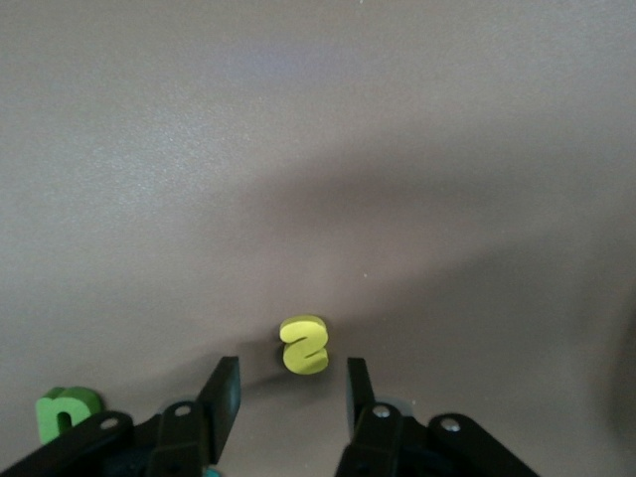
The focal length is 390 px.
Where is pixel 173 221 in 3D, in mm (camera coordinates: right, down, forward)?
(-62, -8, 163)

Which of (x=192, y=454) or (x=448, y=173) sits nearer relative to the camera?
(x=192, y=454)

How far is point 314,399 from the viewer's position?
7.01 inches

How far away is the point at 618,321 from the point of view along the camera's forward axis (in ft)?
0.573

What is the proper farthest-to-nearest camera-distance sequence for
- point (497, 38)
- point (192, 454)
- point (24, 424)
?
1. point (24, 424)
2. point (497, 38)
3. point (192, 454)

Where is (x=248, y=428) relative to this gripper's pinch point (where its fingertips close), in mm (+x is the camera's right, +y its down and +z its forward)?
(-23, 29, 16)

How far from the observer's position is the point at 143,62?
152mm

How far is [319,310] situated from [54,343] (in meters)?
0.120

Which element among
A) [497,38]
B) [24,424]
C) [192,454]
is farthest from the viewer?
[24,424]

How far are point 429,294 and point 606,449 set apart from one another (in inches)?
4.74

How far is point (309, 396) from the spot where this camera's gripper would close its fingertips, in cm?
2.0

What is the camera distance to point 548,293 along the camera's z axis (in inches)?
6.75

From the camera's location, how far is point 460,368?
0.580ft

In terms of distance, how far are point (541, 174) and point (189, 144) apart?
148 mm

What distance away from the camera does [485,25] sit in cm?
15.2

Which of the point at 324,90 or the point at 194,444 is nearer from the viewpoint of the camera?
the point at 194,444

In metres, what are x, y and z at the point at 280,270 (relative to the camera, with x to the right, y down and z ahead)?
(-0.017, 0.013, 0.167)

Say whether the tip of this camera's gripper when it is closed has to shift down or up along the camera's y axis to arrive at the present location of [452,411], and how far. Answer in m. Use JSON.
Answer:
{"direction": "down", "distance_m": 0.022}

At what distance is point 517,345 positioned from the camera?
176 mm

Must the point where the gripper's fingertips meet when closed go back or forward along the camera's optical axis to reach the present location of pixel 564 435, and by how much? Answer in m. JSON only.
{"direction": "forward", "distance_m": 0.020}

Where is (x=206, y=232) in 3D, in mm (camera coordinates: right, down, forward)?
(-49, -3, 164)

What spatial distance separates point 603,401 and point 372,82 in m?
0.183

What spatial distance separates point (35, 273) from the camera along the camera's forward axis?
16.5 cm

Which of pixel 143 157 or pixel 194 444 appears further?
pixel 143 157

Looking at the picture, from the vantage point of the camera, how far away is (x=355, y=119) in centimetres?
15.8

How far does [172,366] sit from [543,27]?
0.213m

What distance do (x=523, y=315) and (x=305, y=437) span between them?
116mm
